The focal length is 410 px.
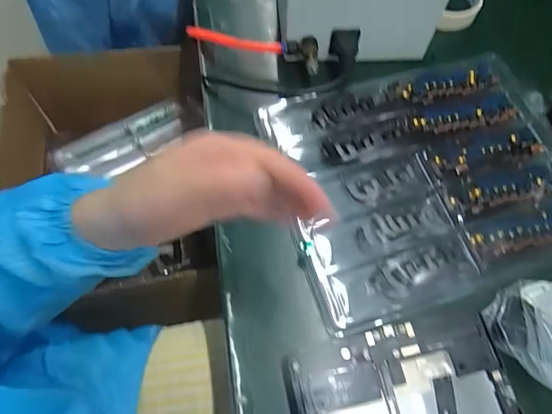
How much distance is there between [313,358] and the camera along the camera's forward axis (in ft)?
0.949

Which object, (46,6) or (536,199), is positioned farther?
(46,6)

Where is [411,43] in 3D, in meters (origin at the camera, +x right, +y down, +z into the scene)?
(0.146, -0.175, 0.425)

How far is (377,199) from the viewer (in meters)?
0.363

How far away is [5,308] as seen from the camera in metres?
0.306

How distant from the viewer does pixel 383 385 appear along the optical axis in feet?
0.928

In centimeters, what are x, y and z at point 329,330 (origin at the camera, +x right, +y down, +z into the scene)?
(4.2, 9.5, 31.2)

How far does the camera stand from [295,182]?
21.6 centimetres

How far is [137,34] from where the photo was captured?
785 mm

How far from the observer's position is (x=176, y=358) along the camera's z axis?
43.4 centimetres

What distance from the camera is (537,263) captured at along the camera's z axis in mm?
338

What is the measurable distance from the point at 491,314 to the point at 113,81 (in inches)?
26.58

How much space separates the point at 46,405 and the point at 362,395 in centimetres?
23.1

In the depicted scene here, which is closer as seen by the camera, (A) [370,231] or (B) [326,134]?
(A) [370,231]

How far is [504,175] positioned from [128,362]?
0.422 m

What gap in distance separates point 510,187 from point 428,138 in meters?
0.088

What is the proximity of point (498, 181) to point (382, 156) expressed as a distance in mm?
111

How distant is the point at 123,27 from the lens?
76.1 centimetres

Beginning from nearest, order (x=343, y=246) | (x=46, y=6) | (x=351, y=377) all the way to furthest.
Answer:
(x=351, y=377), (x=343, y=246), (x=46, y=6)

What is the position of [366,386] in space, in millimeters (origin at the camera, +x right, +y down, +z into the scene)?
(64, 126, 283)

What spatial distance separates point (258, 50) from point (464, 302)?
0.312 metres

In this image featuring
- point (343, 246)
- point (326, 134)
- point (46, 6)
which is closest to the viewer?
point (343, 246)

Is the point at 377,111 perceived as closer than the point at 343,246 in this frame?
No
